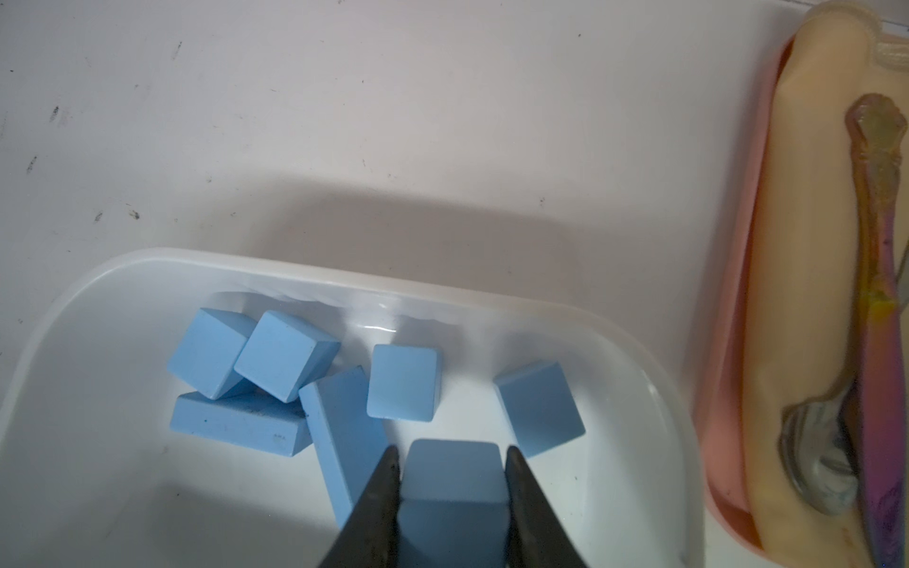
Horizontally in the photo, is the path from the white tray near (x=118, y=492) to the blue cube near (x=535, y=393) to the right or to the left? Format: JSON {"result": "right"}
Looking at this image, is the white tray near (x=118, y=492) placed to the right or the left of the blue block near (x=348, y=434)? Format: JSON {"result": "left"}
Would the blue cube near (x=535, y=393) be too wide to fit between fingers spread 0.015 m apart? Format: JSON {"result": true}
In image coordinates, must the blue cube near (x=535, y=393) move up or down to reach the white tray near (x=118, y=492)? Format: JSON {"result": "down"}
